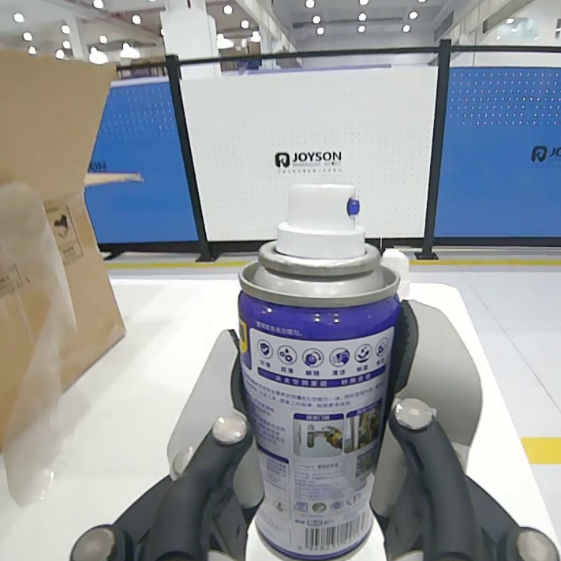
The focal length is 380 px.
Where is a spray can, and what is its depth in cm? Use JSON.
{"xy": [317, 299], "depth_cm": 9.6}
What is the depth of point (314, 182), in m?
2.351
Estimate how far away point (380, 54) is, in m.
2.028
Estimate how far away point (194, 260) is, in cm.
247.2
